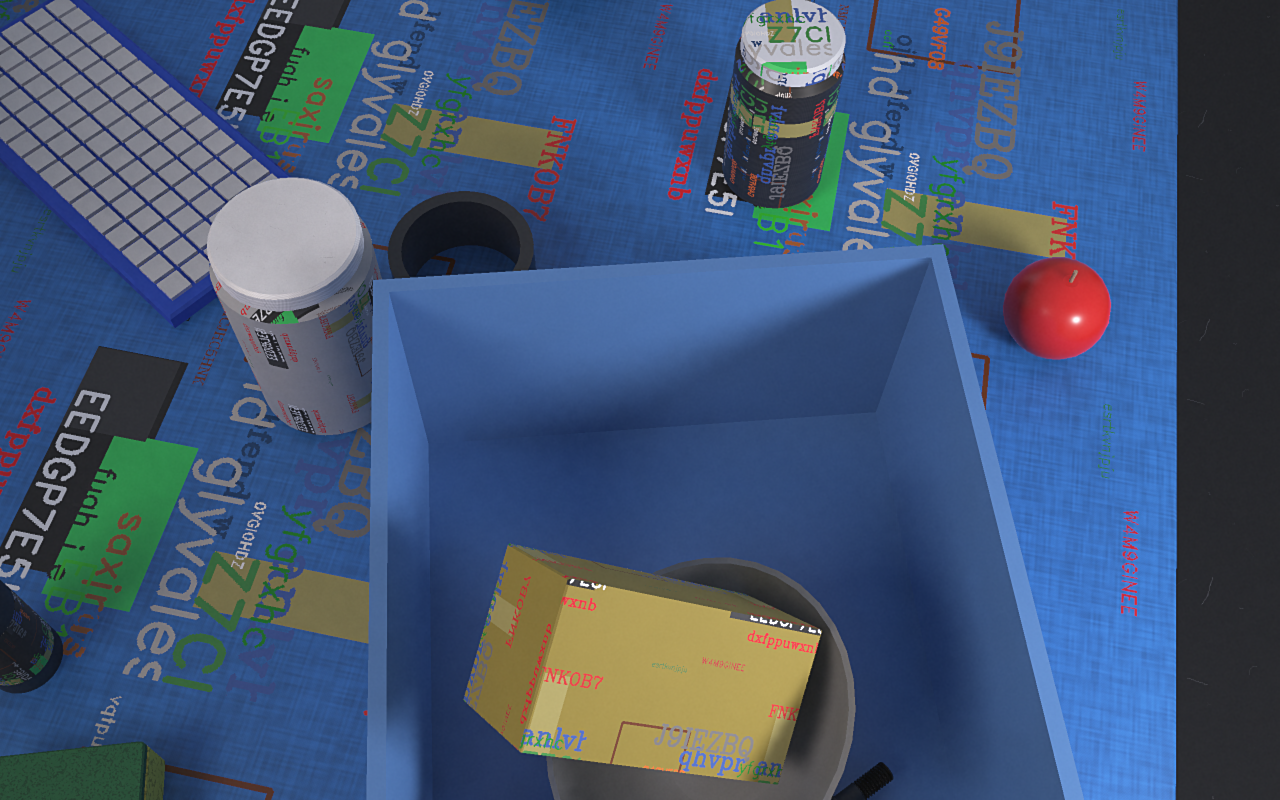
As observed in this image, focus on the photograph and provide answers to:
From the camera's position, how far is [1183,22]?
190.7 centimetres

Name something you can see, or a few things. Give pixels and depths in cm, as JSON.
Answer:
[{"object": "jar", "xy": [783, 102], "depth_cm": 81.8}, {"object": "bolt", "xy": [866, 784], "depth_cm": 70.2}]

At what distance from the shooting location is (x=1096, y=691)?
74.8cm

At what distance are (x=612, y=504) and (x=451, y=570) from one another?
4.12 inches

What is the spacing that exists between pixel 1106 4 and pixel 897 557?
20.28 inches

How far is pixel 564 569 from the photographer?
1.780 ft

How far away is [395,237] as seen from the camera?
83.9 centimetres

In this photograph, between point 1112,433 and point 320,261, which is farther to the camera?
point 1112,433

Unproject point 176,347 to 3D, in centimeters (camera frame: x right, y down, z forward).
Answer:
(-30.2, -3.4, 85.1)

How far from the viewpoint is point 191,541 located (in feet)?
2.57

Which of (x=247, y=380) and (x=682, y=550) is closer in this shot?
(x=682, y=550)

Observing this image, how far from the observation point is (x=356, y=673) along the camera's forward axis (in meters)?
0.74

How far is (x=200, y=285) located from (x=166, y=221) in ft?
0.20

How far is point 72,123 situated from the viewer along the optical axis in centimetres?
92.2

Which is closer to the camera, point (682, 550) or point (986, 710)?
point (986, 710)

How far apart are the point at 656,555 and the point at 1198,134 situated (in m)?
1.35

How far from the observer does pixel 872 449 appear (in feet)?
2.69

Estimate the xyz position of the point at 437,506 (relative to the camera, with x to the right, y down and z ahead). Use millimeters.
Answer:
(-123, 65, 795)
